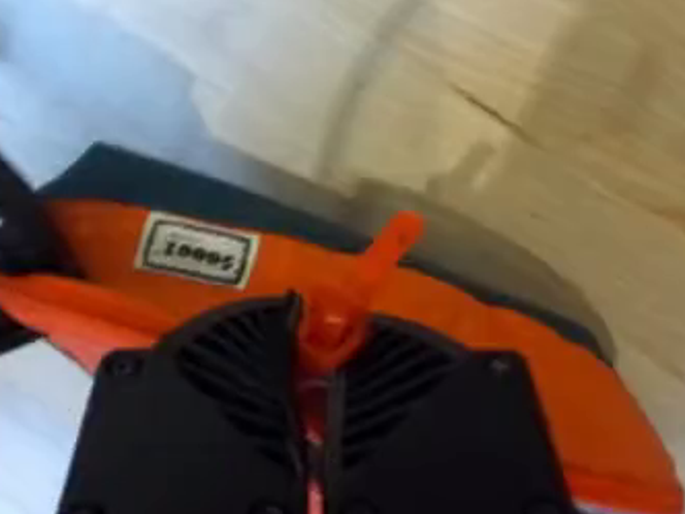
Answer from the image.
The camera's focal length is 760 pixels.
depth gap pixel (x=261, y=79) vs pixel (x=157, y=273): 1.6 inches
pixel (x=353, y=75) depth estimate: 11.1 inches
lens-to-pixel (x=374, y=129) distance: 11.3 inches
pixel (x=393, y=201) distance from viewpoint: 11.6 inches
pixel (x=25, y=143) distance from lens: 12.5 inches
